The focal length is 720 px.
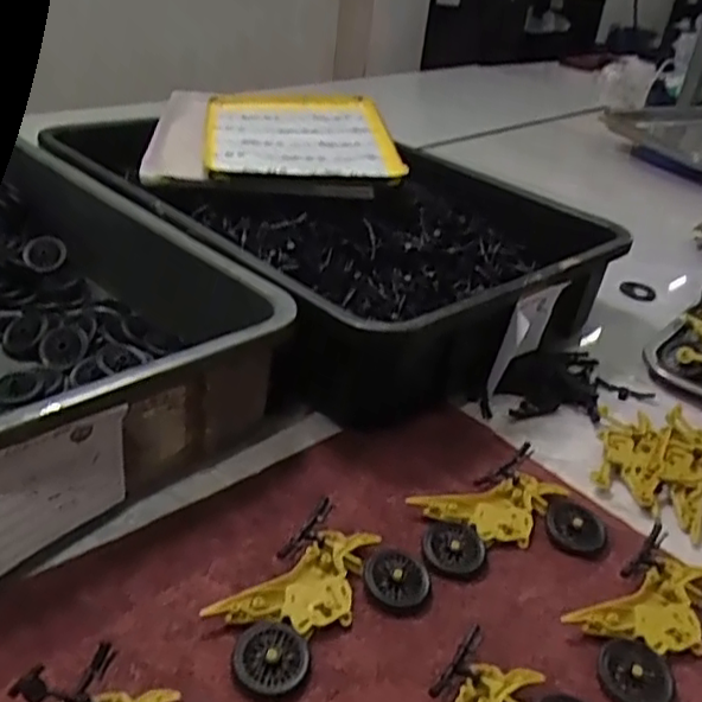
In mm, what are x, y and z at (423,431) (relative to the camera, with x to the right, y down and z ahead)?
(54, 60, 536)

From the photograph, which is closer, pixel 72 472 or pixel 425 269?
pixel 72 472

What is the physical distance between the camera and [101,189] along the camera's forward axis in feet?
2.056

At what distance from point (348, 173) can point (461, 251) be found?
142mm

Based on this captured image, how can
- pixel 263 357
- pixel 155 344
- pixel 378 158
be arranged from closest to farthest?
pixel 263 357
pixel 155 344
pixel 378 158

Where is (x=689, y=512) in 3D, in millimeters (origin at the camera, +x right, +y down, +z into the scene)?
(228, 109, 484)

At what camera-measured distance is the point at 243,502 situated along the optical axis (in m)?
0.454

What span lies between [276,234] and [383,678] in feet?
1.457

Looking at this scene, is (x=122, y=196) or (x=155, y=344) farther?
(x=122, y=196)

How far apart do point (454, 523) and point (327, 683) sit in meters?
0.134

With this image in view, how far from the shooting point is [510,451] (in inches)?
20.75

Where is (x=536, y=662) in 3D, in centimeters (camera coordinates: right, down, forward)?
(9.8, 16.4, 37.9)

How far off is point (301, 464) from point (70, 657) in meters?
0.188

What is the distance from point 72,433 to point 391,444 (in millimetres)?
221

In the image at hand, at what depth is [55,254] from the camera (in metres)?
0.660

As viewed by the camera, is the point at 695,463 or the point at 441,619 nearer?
the point at 441,619

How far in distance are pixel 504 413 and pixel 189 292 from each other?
26.9cm

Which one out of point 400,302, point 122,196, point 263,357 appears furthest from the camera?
point 400,302

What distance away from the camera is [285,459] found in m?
0.490

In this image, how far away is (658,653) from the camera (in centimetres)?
38.5

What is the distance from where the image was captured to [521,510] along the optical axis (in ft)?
1.520

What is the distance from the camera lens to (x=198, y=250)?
54.4cm

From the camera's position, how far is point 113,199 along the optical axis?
613mm
